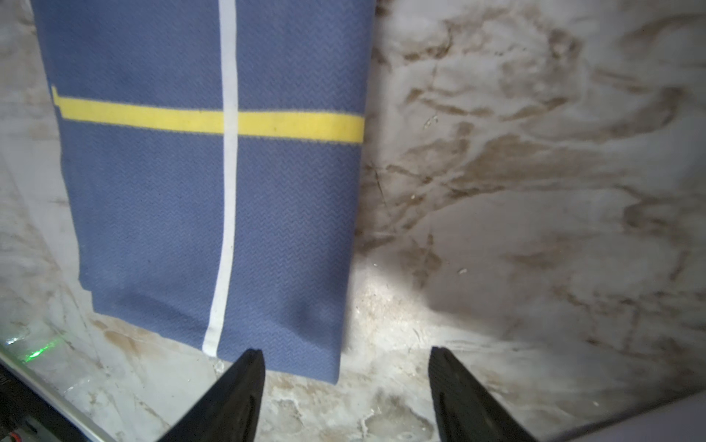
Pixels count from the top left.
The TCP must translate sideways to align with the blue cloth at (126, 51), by 0.096m to the left.
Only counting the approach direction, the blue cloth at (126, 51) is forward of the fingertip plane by 0.061m.
